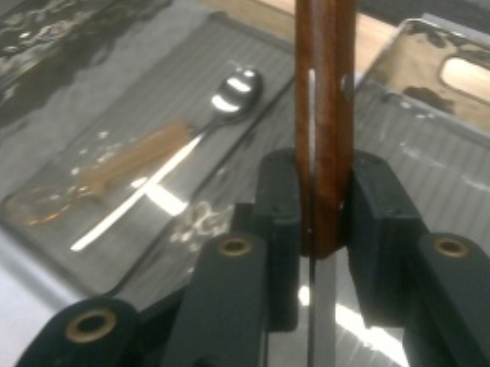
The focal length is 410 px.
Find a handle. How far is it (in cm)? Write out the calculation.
Pixel: (149, 151)
Endpoints: (86, 189), (189, 128)
Size in pixels = sqrt((189 - 86)^2 + (189 - 128)^2) = 120 px
Real size: about 8.4 cm
Depth = focal length * real size / size in pixels = 410 * 8.4 / 120 = 28.7 cm
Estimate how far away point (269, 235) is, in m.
0.074
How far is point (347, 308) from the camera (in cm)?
24.8
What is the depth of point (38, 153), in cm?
30.8
